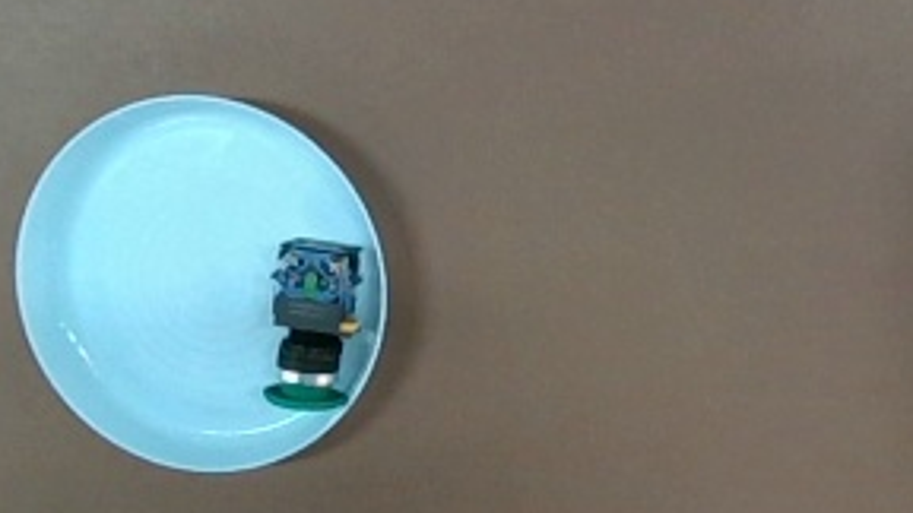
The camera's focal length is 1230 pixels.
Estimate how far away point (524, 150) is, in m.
0.581
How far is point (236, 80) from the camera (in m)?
0.589
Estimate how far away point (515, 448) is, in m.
0.605
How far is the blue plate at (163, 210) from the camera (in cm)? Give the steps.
Real size: about 18.3 cm
Edge pixels: (201, 96), (201, 470)
Apparent size = 470 - 96 = 374 px
Distance from the camera = focal length * real size / apparent size = 1230 * 18.3 / 374 = 60.2 cm
